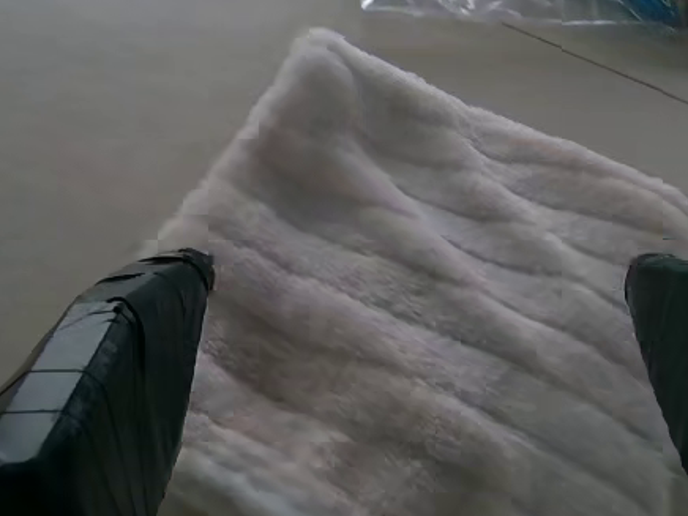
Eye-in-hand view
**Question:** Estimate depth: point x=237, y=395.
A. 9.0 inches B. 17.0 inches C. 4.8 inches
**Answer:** C.

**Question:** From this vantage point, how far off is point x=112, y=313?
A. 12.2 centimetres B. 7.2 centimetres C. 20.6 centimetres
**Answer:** B.

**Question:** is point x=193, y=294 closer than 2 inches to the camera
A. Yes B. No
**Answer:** B.

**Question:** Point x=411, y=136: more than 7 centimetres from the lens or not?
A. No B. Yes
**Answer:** B.

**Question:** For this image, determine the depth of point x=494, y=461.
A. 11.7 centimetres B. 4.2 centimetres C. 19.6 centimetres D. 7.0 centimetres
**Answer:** A.

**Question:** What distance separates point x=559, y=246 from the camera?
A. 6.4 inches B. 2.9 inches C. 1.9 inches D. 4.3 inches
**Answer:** A.

